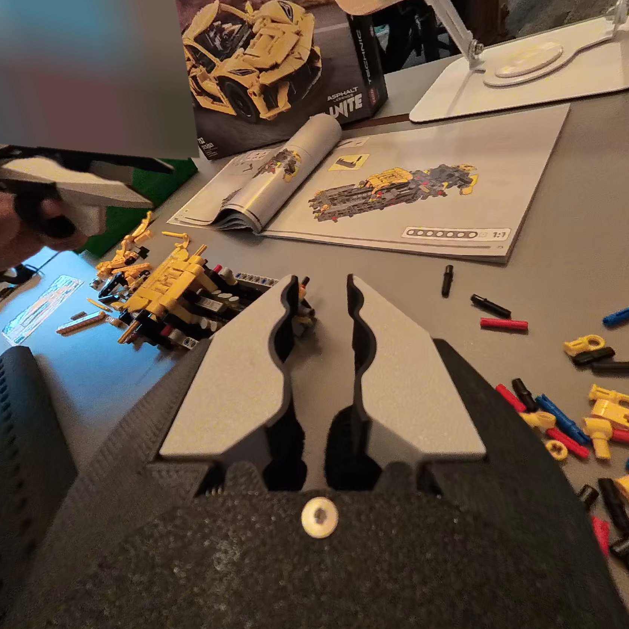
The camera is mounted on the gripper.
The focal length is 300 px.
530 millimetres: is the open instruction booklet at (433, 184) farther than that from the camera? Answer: No
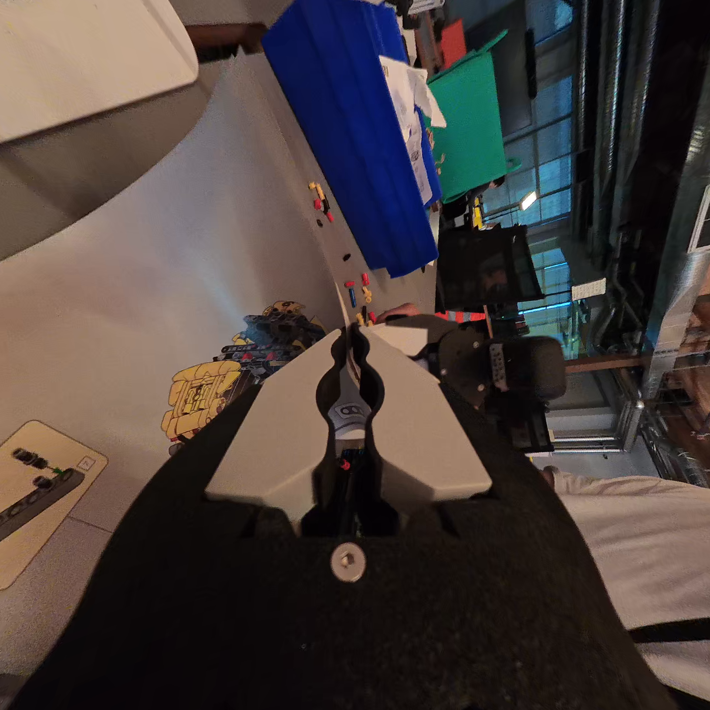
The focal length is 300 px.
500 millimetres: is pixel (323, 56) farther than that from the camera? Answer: No
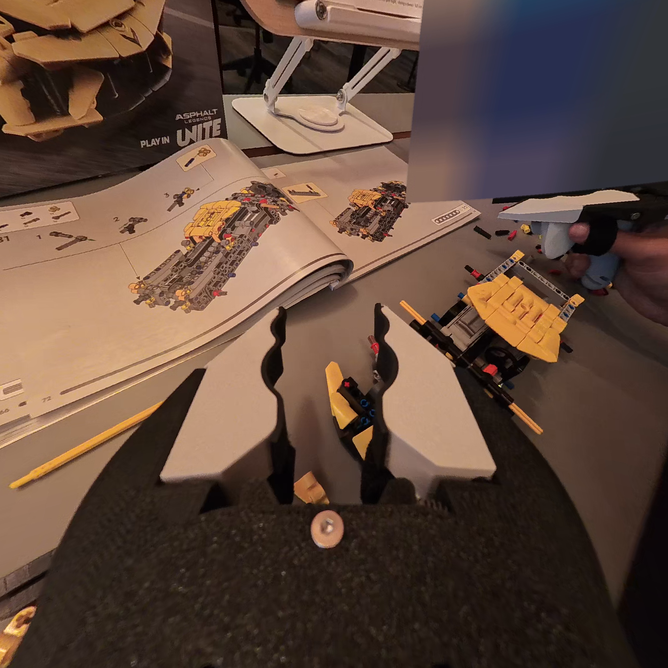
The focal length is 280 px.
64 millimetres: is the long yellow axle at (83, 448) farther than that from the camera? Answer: Yes
